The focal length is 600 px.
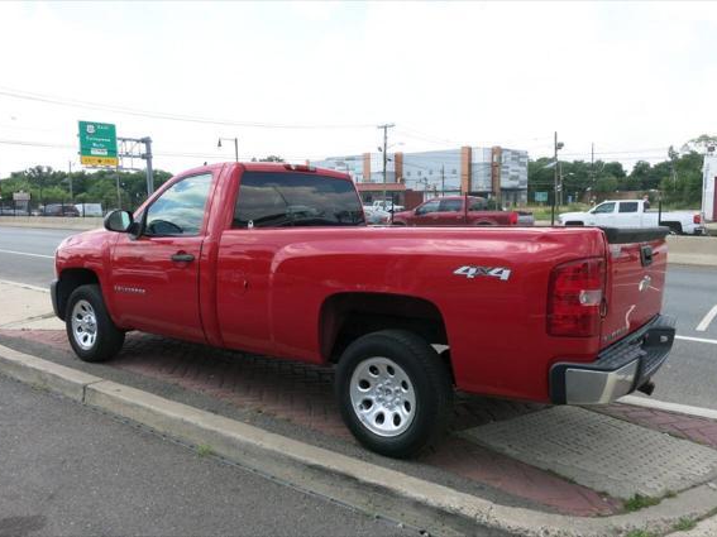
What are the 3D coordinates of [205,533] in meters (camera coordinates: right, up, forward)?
(-0.77, -1.33, 3.04)

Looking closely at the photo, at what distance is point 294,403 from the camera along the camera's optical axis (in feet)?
15.1

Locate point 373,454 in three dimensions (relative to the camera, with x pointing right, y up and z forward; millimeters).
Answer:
(93, -1132, 3679)

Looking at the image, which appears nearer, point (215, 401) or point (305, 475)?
point (305, 475)

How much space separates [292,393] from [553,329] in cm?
249

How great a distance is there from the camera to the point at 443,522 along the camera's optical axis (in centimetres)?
299

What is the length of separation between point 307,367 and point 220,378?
793 millimetres

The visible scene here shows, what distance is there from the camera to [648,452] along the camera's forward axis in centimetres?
385

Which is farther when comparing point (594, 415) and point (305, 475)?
point (594, 415)

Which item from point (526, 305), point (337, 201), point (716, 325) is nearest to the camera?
point (526, 305)

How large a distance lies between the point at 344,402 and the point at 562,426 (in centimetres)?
161

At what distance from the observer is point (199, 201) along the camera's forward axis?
480 cm

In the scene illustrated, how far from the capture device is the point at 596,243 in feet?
9.84

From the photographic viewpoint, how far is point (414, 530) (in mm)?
3038

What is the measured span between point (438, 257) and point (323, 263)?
32.0 inches

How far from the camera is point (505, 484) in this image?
10.9ft

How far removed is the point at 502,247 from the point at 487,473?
1349 millimetres

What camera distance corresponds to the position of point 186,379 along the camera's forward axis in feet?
17.1

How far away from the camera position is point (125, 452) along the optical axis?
13.0ft

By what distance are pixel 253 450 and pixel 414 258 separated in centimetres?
157

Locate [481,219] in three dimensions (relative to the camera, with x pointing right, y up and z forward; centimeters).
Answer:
(454, 183, 2234)

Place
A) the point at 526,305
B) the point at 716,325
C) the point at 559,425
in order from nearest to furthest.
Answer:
the point at 526,305, the point at 559,425, the point at 716,325

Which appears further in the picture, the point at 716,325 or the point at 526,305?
the point at 716,325
